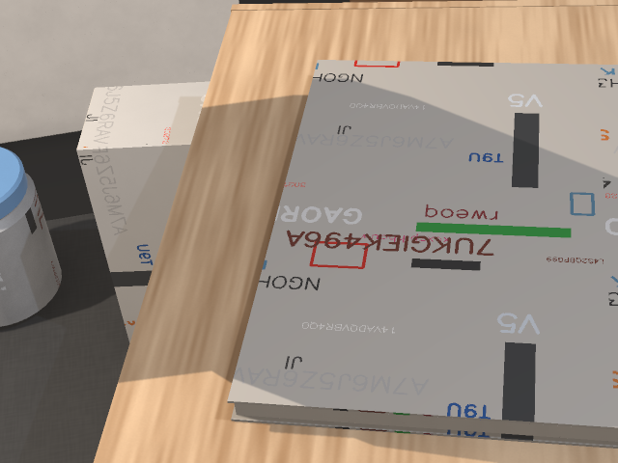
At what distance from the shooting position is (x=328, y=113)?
19.82 inches

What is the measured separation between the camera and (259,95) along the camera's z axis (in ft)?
1.761

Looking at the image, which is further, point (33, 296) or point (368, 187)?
point (33, 296)

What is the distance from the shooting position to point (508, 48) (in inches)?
21.57

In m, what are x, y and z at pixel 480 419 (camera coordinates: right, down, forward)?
(0.055, 0.061, 0.373)

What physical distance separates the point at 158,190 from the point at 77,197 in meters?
1.311

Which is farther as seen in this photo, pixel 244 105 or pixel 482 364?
pixel 244 105

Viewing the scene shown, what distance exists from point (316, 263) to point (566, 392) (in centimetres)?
10.6

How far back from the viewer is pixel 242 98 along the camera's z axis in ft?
1.757

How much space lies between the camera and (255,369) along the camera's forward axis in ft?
1.301

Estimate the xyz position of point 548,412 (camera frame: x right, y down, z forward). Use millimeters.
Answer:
(77, 58, 372)

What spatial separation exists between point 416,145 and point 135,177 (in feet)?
0.743

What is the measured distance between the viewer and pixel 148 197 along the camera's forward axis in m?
0.667

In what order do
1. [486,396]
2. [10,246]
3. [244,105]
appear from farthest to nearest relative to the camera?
[10,246], [244,105], [486,396]

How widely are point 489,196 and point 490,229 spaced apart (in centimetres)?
1.9

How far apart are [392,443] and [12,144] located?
5.871 ft

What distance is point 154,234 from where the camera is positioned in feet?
2.252

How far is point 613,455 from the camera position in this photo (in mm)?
371

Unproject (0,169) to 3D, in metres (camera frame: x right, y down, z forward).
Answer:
(-0.200, -0.040, 0.751)

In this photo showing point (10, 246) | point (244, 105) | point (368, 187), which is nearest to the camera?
point (368, 187)

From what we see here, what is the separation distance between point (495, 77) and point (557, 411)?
189mm

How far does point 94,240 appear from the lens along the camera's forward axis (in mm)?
848
